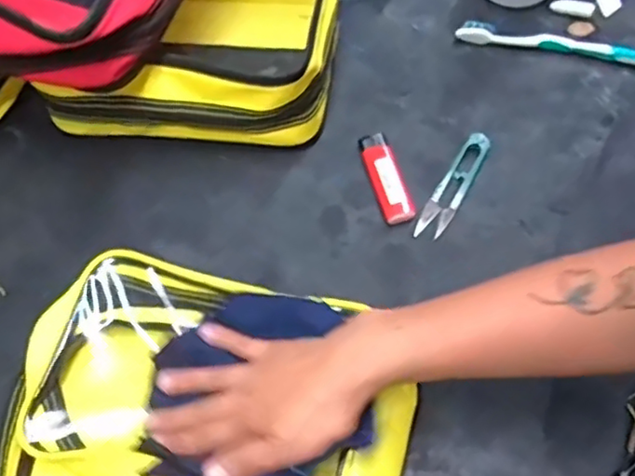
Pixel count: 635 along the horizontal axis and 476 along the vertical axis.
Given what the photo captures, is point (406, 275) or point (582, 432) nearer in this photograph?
point (582, 432)

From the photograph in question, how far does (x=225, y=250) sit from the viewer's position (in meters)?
0.51

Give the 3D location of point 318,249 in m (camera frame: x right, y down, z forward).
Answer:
(0.001, 0.009, 0.495)

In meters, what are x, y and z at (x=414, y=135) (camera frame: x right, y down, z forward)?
(0.083, -0.086, 0.530)

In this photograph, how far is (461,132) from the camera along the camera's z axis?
0.53 meters

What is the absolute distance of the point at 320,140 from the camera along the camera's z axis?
0.53 meters

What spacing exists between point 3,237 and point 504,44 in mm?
462

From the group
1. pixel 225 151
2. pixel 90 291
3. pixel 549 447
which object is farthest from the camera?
pixel 225 151

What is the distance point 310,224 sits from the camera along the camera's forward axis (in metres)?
0.50

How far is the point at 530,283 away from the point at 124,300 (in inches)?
11.35

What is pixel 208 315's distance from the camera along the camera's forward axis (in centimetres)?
45.8

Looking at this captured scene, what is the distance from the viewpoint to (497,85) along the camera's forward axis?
0.55m

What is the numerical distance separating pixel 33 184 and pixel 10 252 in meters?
0.06

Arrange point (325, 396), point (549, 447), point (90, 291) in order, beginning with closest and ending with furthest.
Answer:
point (325, 396), point (549, 447), point (90, 291)

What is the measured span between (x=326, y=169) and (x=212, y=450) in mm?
244

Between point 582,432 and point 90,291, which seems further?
point 90,291

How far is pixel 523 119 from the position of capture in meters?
0.53

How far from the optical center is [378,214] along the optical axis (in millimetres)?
500

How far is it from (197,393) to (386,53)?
13.44 inches

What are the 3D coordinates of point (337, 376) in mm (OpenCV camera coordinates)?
(12, 81, 360)

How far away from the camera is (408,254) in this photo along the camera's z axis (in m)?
0.48

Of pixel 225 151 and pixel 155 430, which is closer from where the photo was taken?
pixel 155 430

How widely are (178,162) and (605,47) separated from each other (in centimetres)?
37.8
